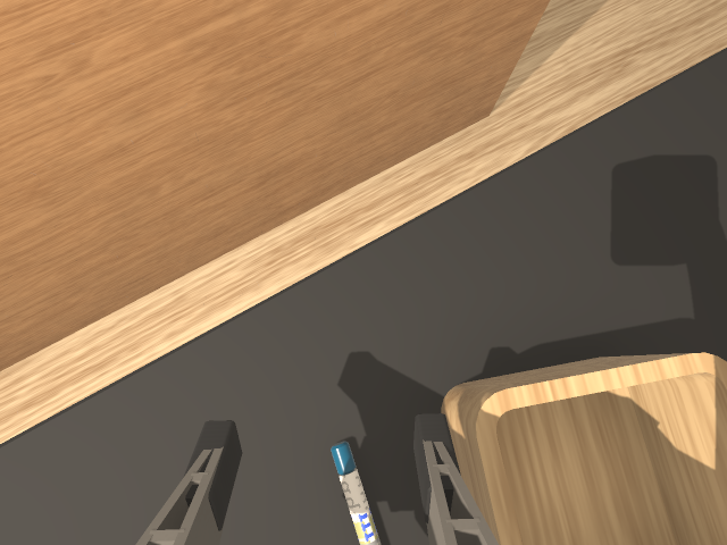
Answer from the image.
The bin located at (x=598, y=451) sits 6.9 inches from the camera.
Seen from the camera, the point at (x=220, y=31) lies at a depth of 16.7 inches.
The z-distance from the camera to the point at (x=342, y=143) is 29.9 inches.
The point at (x=408, y=137) appears at a camera distance of 34.8 inches.
The estimated distance from the point at (x=220, y=31) to the bin located at (x=598, y=451) is 18.8 inches.
The depth of the point at (x=268, y=144) is 25.3 inches.
